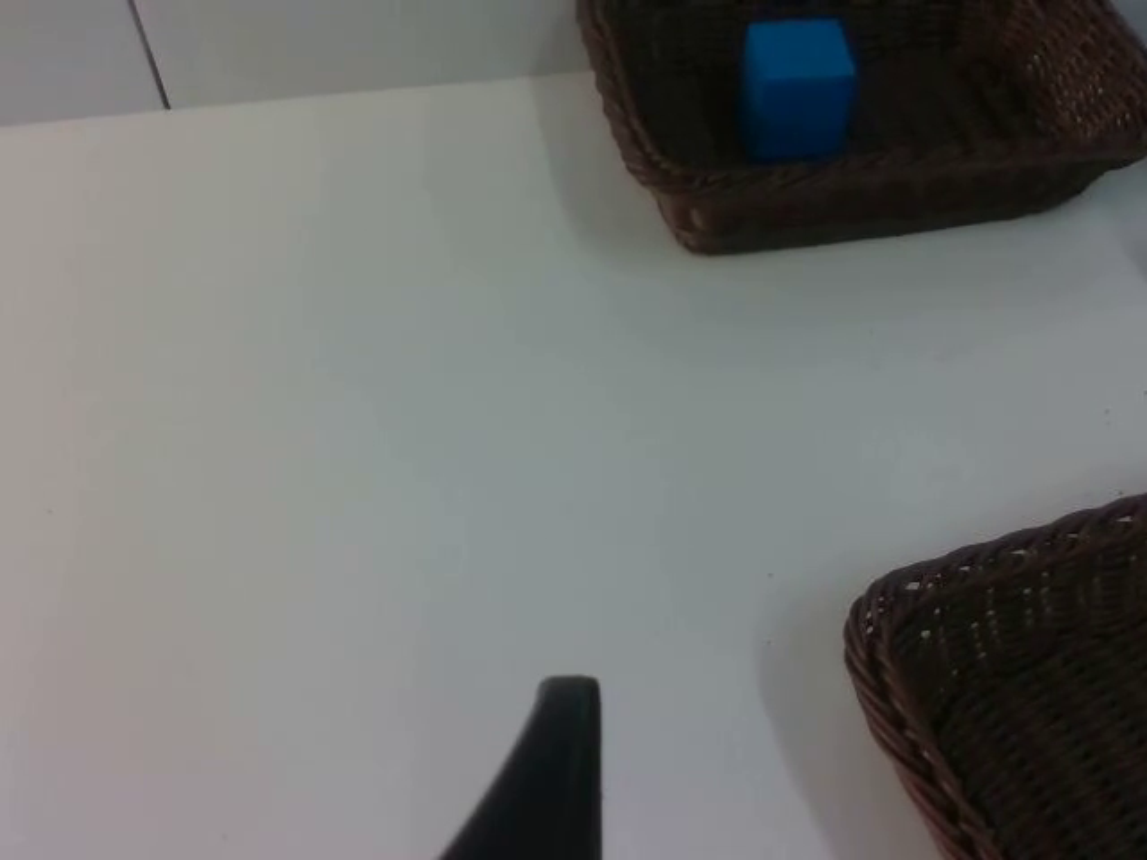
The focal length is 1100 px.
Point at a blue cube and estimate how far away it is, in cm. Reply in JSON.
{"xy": [798, 72], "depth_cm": 56.8}
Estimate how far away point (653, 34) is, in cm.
63.8
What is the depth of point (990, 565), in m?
0.414
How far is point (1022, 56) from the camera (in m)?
0.650
